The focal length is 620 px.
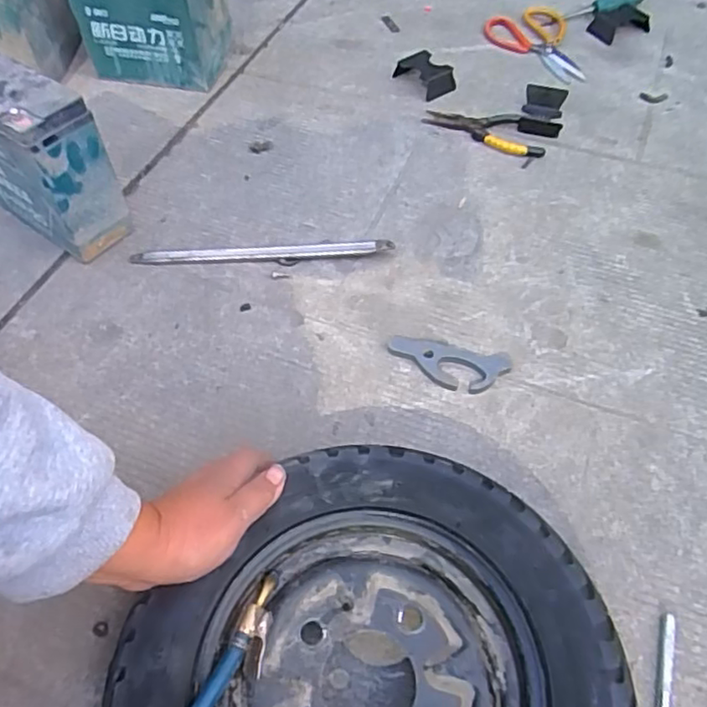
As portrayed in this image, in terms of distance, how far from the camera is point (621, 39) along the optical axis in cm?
96.8

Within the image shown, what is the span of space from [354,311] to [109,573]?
37.0 cm

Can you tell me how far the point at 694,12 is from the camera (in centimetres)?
103.4

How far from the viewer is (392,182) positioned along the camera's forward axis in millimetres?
775

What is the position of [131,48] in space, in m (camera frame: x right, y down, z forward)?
(-0.309, -0.426, 0.859)

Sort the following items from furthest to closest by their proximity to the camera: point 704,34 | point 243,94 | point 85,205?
1. point 704,34
2. point 243,94
3. point 85,205

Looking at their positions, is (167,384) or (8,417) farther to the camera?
(167,384)

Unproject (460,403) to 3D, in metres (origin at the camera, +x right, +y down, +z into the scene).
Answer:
(0.101, 0.047, 0.584)

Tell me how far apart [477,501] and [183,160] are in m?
0.59

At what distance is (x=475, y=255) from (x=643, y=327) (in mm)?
193

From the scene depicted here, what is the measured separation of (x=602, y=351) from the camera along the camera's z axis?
0.62 meters

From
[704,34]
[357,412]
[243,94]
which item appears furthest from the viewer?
[704,34]

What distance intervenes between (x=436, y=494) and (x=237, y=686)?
18.4cm

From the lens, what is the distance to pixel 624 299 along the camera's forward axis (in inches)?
26.03

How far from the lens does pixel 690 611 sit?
0.47 m

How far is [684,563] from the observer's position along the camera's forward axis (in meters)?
0.49

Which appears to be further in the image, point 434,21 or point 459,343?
point 434,21

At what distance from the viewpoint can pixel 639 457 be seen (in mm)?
549

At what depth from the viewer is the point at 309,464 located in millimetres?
465

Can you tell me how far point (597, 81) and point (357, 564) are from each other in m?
0.80

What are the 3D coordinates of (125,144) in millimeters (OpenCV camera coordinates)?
(-303, -278, 818)

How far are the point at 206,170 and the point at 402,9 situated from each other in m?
0.50

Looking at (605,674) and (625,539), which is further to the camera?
(625,539)
